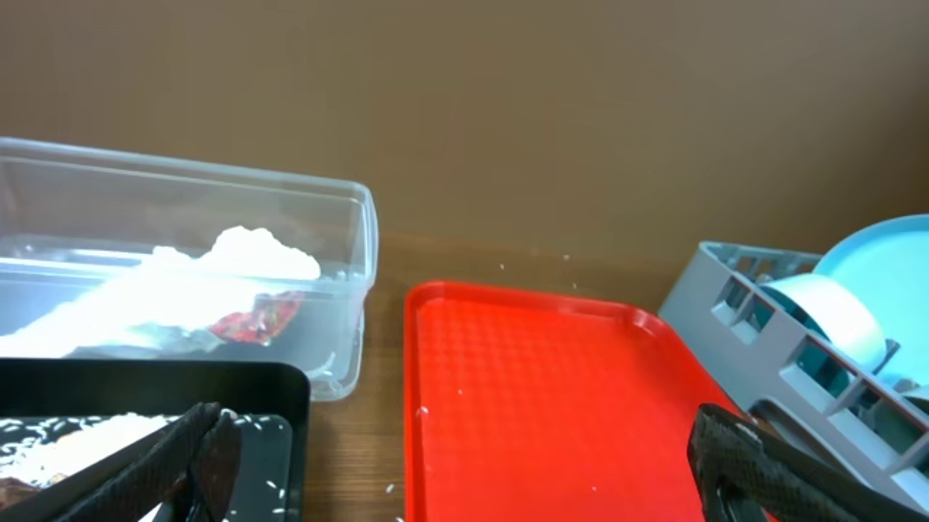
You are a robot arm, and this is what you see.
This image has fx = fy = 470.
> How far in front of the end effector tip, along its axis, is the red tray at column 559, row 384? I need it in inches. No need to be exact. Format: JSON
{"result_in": 10}
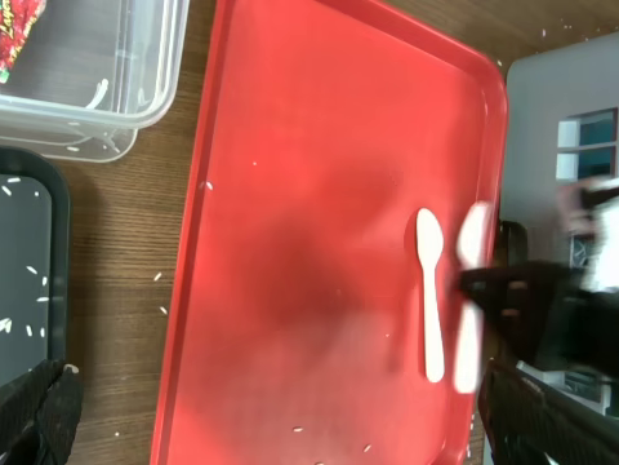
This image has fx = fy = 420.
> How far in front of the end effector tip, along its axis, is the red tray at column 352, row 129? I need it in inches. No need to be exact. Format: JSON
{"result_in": 11}
